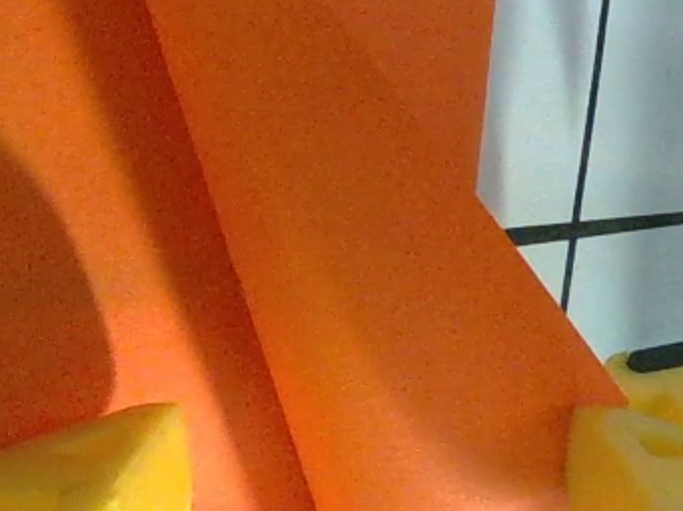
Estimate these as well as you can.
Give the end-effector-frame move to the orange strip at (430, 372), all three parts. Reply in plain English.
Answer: Relative to the jaws and in their own frame, the orange strip at (430, 372) is 0.3 inches to the right, 0.4 inches up and 0.1 inches forward.
